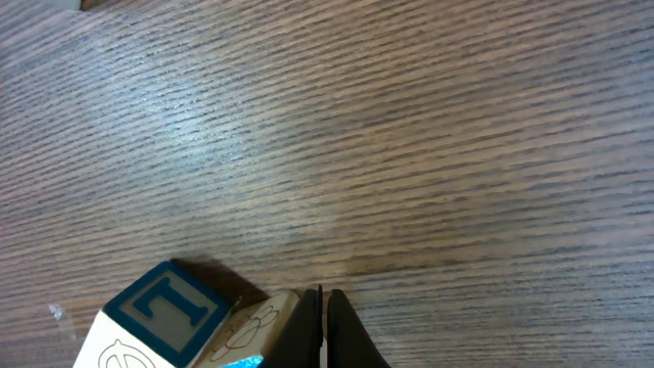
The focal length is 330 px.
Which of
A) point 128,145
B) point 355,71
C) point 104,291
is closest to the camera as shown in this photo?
point 355,71

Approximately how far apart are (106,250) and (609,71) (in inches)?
6.53

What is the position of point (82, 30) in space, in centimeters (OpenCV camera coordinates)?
(-7.6, -4.8, 10.3)

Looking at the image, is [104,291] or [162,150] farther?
[104,291]

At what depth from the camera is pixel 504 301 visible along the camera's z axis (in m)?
0.098

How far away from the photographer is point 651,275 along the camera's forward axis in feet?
0.290

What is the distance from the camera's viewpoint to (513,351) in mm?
102

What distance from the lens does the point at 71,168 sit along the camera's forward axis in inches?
4.64

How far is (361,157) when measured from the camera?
9.6 cm

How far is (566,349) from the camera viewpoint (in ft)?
0.323

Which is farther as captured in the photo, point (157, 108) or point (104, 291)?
point (104, 291)

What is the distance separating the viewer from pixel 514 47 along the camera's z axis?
0.265 ft

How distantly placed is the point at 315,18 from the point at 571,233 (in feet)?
0.297

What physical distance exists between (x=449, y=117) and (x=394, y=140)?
0.050 feet

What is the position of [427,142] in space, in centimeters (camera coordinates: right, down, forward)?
(2.9, -1.1, 9.1)

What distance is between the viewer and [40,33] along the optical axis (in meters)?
0.106
